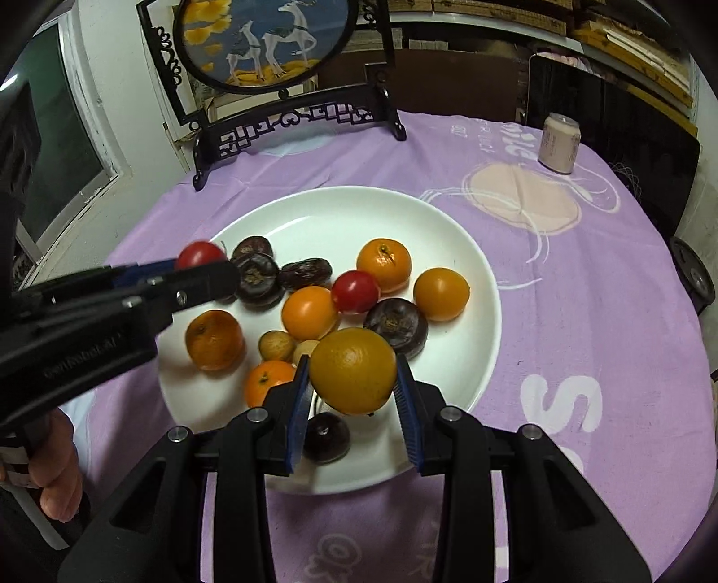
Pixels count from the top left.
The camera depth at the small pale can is 28.4 centimeters.
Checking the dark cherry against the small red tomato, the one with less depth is the dark cherry.
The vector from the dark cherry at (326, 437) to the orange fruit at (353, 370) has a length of 5.7 centimeters.
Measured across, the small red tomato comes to 3.0 centimeters.
